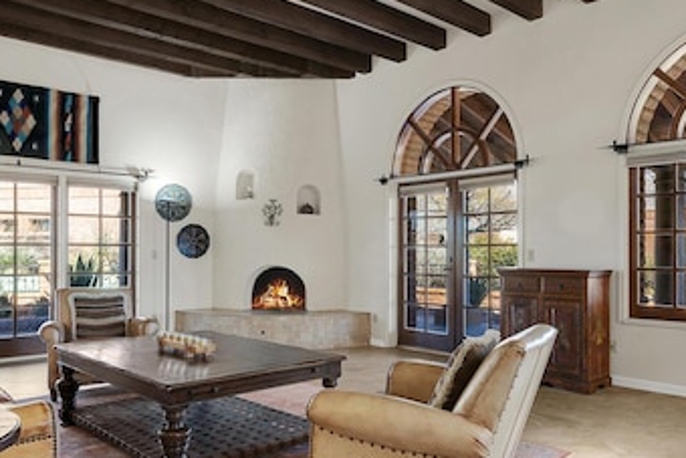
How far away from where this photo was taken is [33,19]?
6231mm

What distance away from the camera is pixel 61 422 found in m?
4.12

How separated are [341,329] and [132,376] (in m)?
4.27

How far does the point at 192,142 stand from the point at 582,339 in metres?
5.45

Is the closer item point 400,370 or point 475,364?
point 475,364

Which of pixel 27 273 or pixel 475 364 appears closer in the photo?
pixel 475 364

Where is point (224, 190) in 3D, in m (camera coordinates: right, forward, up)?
(-1.52, 8.02, 0.48)

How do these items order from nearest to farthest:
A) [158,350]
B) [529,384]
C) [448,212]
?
[529,384]
[158,350]
[448,212]

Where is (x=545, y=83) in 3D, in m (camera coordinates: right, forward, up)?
(1.95, 5.57, 1.37)

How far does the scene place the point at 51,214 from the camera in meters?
7.05

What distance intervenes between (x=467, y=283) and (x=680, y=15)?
3183 millimetres

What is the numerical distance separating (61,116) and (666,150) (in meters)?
6.33

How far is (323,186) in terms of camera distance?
7713mm

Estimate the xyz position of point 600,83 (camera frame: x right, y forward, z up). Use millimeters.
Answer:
(2296, 5147, 1278)

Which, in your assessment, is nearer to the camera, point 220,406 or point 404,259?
point 220,406

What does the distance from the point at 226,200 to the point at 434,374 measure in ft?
18.0

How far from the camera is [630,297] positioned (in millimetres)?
4905

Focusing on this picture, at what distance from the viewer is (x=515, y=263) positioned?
5.84m

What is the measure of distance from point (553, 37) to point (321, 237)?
11.9 ft

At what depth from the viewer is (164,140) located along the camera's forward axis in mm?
7737

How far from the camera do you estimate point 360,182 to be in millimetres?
7483

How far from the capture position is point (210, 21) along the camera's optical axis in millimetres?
5981

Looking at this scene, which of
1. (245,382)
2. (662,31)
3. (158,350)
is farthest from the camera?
(662,31)
